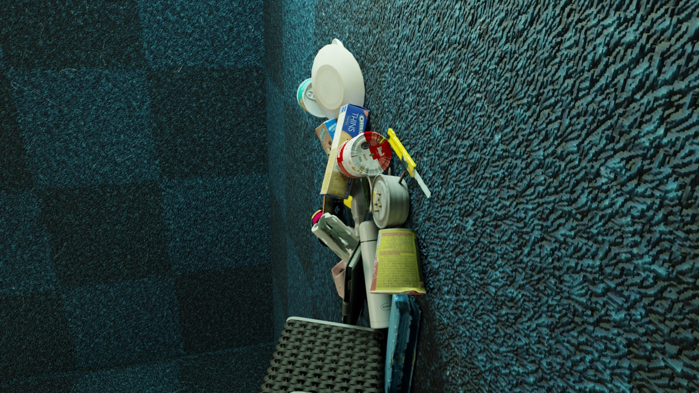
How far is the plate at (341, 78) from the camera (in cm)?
117.6
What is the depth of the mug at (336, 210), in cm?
141.0
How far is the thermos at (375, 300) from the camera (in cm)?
106.2
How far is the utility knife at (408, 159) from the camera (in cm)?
89.8
